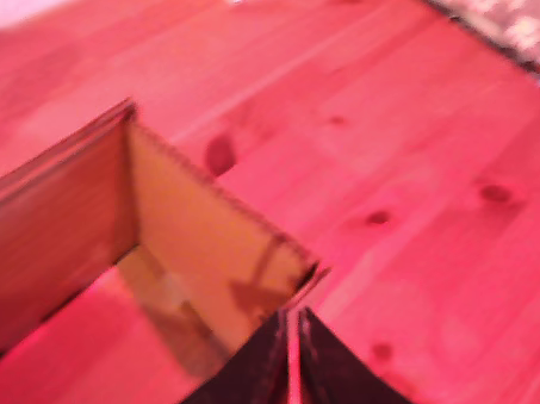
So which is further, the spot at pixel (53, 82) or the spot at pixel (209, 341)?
spot at pixel (53, 82)
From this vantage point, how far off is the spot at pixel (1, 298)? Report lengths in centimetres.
25.8
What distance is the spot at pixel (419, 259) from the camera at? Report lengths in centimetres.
40.3
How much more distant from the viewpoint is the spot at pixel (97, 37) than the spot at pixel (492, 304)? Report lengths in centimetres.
8.7
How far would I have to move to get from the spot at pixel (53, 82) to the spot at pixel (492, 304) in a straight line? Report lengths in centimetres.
38.5
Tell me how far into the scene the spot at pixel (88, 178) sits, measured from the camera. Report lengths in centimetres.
23.7
